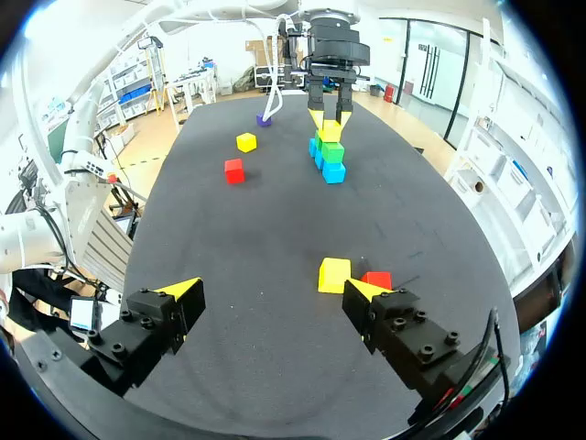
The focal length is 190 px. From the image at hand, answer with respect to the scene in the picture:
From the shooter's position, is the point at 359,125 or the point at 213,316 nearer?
the point at 213,316

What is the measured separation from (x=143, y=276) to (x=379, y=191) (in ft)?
1.34

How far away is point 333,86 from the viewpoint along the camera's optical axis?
3441 mm

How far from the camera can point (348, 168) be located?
1.189 ft

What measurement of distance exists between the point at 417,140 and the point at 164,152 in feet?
11.15

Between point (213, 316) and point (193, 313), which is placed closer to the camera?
point (193, 313)

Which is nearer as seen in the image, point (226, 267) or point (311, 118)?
point (226, 267)

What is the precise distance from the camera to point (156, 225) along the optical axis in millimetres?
270

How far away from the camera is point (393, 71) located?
320.2cm

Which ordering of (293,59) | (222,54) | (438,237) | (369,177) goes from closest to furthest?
1. (438,237)
2. (369,177)
3. (293,59)
4. (222,54)

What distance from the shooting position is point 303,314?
0.19 metres

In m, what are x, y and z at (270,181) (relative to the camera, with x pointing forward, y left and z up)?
(0.334, 0.018, 0.056)

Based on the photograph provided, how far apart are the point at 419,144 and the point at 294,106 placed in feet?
8.27

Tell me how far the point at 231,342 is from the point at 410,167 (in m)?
0.49

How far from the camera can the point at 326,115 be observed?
55.1 cm

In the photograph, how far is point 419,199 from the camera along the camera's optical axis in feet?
1.01

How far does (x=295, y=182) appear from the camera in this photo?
331 millimetres

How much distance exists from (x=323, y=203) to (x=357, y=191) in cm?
7.4

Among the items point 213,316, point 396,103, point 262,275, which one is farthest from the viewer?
point 396,103

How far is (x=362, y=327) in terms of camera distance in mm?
74

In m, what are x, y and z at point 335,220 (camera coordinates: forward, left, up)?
(0.276, -0.080, -0.010)

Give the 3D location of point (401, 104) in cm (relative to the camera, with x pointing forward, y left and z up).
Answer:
(334.0, -281.1, 253.1)

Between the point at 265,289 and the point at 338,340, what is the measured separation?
4.00 inches
